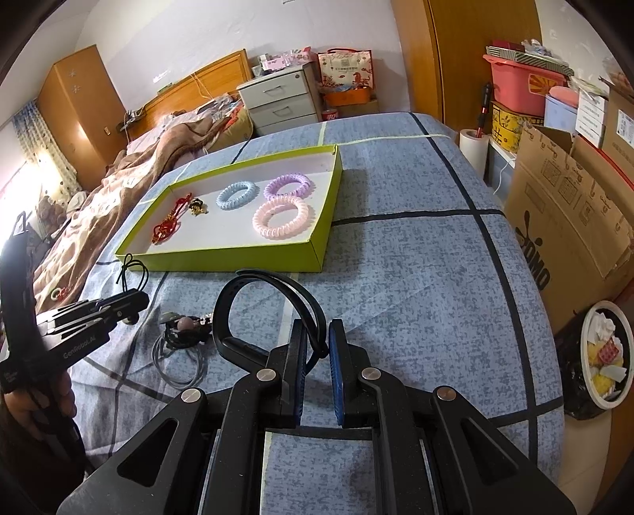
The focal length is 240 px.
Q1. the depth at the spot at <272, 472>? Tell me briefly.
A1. Approximately 4 inches.

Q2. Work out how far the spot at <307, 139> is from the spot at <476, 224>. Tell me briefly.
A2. Just about 11 inches.

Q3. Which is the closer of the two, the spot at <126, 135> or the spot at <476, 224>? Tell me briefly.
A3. The spot at <476, 224> is the nearer one.

